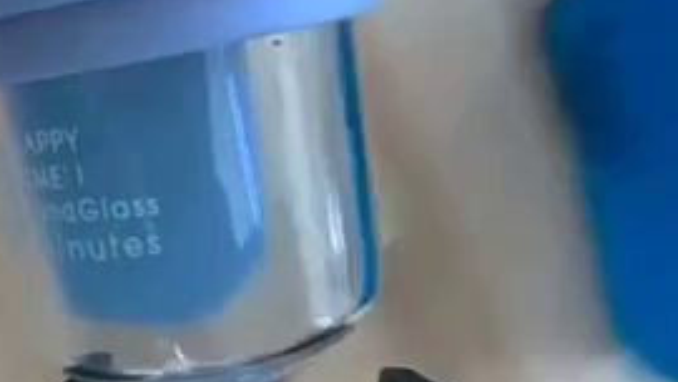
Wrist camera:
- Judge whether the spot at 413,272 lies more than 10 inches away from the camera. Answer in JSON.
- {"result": false}
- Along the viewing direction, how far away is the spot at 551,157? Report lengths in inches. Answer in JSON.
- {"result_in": 7.7}
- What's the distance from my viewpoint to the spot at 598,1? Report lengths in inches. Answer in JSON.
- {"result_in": 6.9}
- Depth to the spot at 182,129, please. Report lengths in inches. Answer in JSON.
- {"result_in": 2.5}
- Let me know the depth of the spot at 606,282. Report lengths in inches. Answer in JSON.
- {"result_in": 8.0}
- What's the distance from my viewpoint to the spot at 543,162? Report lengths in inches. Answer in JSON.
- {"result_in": 7.6}
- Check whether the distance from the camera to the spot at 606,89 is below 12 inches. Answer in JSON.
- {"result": true}
